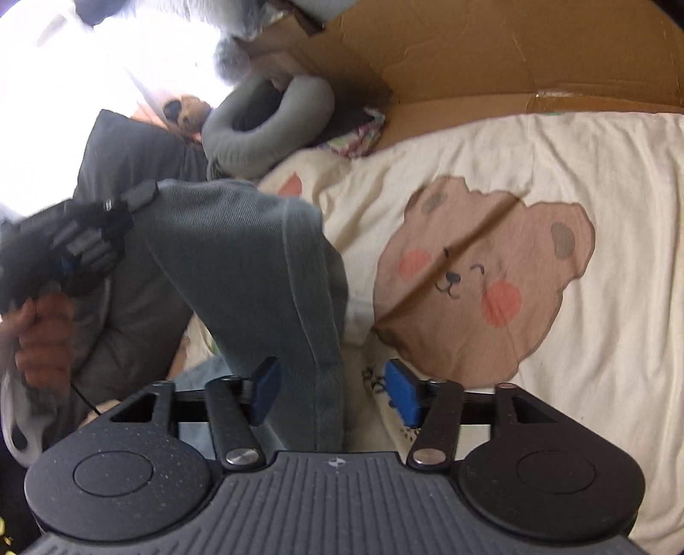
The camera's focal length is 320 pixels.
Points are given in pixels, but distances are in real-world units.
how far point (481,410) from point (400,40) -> about 532mm
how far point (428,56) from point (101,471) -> about 561mm
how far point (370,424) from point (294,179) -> about 404mm
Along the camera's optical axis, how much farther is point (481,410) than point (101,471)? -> about 43mm
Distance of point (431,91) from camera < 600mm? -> yes
